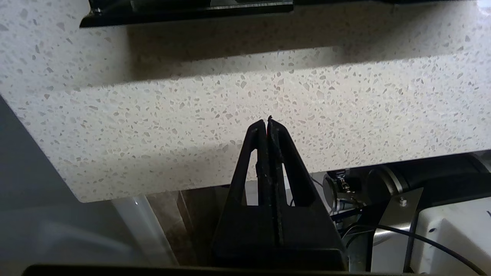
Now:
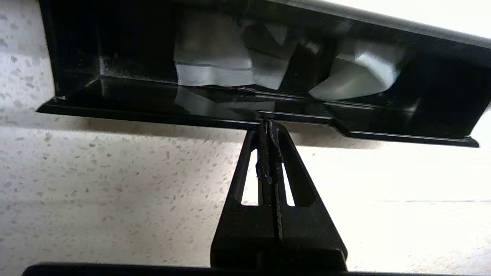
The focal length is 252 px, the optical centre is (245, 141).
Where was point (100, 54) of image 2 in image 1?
out of view
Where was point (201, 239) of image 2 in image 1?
[254, 80]
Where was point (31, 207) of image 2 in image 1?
[59, 47]
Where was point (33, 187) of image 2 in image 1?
[51, 16]
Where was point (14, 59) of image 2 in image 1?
out of view
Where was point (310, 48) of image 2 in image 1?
out of view
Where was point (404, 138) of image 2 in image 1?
out of view
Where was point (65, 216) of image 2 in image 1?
[97, 58]
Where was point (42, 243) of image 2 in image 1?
[85, 99]
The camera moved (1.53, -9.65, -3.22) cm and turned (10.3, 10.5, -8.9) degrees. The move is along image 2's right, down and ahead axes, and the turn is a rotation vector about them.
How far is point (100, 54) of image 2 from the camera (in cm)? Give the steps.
Match in image 1: out of view, so can't triangulate
Depth by eye ≈ 13.1 cm
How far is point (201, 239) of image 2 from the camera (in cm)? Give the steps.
Match in image 1: (254, 80)
Lens distortion: small
Without the rotation = (254, 80) rotated by (-10.3, -10.5, 8.9) degrees = (214, 125)
Disparity in y = 125 - 239 = -114 px
Pixels from centre = 125 - 141 = -16 px
Depth = (focal length · move down - pixels from centre · move ahead) / disparity = (252 · (-9.65) - (-16) · (-3.22)) / (-114) = (-2431.8 - 51.52) / (-114) = -2483.32 / (-114) = 21.8 cm
